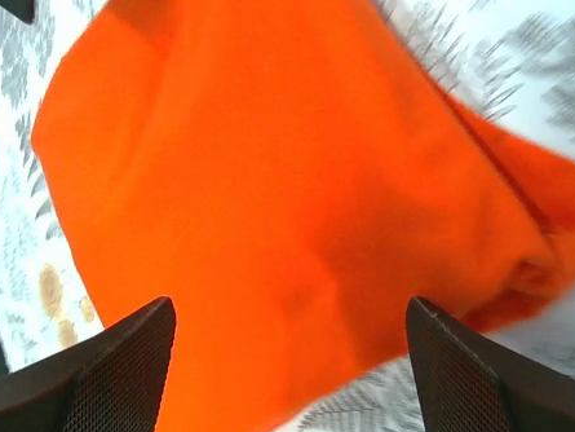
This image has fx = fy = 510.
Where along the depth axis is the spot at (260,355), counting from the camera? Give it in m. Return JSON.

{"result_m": 0.201}

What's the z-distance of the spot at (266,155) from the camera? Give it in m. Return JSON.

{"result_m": 0.195}

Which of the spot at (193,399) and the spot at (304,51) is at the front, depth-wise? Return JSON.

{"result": "spot at (304,51)"}

